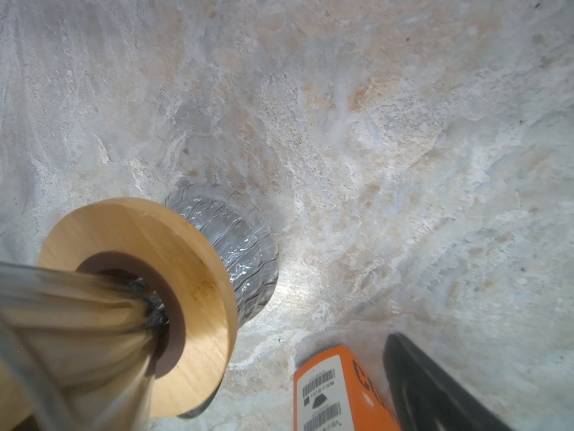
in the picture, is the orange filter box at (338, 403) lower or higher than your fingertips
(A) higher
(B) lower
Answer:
B
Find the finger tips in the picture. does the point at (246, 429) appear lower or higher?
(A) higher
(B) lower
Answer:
B
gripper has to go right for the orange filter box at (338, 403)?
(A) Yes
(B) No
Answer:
A
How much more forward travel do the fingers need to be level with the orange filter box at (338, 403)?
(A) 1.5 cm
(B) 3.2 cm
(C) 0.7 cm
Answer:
B
